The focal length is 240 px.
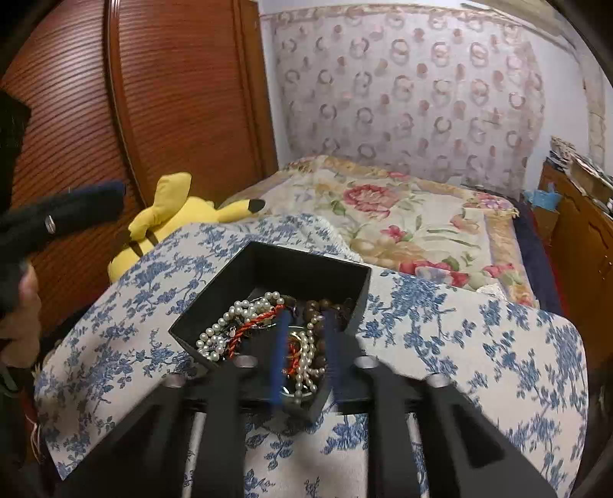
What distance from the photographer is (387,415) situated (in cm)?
5.2

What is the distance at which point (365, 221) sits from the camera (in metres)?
0.856

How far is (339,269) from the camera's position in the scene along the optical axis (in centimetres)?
20.6

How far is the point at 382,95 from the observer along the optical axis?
57.65 inches

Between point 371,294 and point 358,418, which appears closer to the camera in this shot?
point 358,418

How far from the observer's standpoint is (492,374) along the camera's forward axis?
0.146 metres

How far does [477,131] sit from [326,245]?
5.387 feet

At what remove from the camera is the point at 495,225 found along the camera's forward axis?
773 millimetres

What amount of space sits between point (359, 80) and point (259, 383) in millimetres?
2063

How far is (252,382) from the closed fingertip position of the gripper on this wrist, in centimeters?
6.2

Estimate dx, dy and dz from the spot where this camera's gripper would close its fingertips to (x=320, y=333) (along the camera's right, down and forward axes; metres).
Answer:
(0.011, 0.023, 0.052)

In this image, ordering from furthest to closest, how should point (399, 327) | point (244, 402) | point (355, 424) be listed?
1. point (399, 327)
2. point (355, 424)
3. point (244, 402)

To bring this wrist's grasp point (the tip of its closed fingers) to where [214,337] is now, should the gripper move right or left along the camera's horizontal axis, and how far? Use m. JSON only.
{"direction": "left", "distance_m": 0.078}

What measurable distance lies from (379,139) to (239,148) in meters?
1.213

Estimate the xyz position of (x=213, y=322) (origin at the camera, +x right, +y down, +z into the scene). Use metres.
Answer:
(-0.088, 0.061, 0.208)

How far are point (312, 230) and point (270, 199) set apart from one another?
1.077ft

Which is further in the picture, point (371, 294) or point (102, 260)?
point (102, 260)

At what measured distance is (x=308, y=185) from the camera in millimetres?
1116

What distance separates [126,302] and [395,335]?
353 millimetres

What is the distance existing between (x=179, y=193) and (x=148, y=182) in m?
0.276

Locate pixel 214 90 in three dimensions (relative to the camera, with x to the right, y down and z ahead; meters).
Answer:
(-0.420, -0.776, 0.828)

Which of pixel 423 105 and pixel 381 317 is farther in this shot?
pixel 423 105

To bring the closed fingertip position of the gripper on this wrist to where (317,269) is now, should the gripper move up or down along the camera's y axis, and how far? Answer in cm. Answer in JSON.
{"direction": "up", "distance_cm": 2.6}

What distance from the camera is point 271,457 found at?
130 mm

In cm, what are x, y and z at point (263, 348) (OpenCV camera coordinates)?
(-1.7, 3.6, 8.8)

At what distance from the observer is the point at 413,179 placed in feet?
3.750

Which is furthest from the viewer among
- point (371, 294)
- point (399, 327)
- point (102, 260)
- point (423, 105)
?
point (423, 105)
